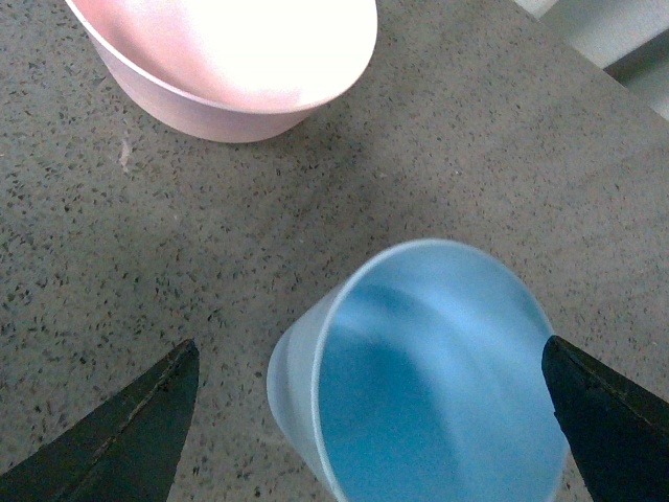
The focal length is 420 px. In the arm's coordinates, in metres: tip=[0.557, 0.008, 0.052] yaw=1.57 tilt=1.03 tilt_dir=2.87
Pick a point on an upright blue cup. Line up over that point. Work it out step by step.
Upright blue cup: pixel (430, 397)
Going straight down, the gripper lands at: (275, 387)
Offset right in the picture: about 0.050 m
Offset up in the picture: about -0.004 m
Picture right, in the arm's axes = (cos(yaw), sin(yaw)) = (cos(1.57), sin(1.57)) = (0.001, 1.000)
Picture up, in the arm's axes = (-sin(yaw), cos(yaw)) = (-1.000, 0.001)
Move = offset right * picture right + offset up * picture up = 0.050 * (0.001, 1.000) + (-0.004) * (-1.000, 0.001) = (0.004, 0.050) m
Target = tip + move = (0.557, 0.008) + (0.004, 0.050) = (0.561, 0.058) m
Distance to move = sqrt(0.004^2 + 0.050^2) = 0.050 m
Lined up already (within 0.02 m)? 0.050 >= 0.02, so no
